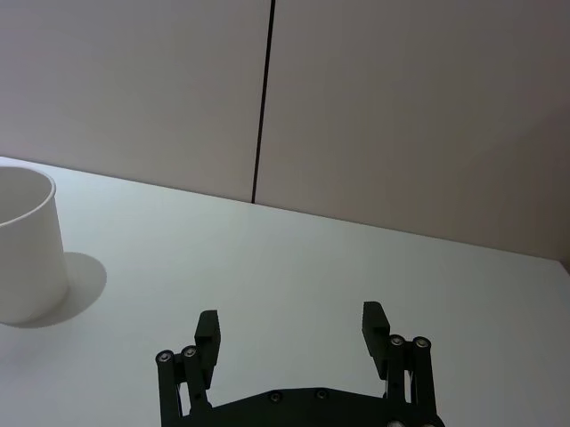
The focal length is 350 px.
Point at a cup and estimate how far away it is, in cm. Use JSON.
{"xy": [32, 262], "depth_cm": 28.1}
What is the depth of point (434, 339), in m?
0.361
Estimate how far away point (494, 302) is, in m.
0.406
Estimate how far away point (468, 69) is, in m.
0.333
